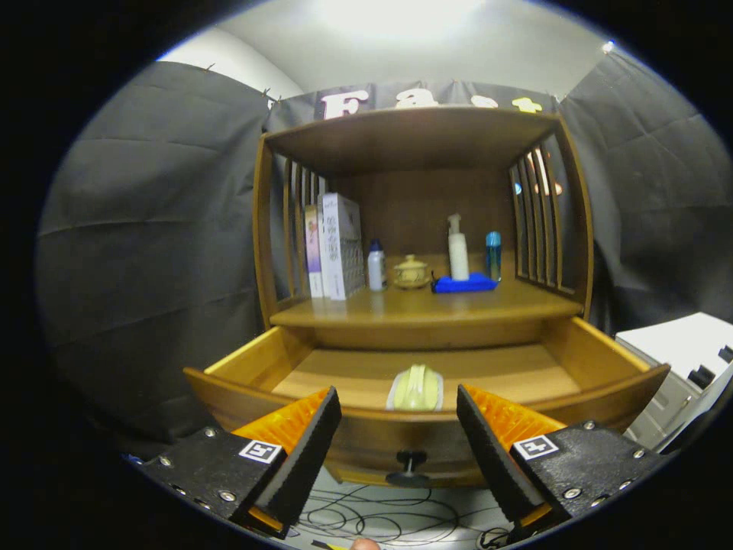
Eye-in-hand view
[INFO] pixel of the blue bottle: [493, 255]
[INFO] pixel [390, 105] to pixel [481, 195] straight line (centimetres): 104
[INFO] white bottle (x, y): [376, 266]
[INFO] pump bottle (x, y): [458, 248]
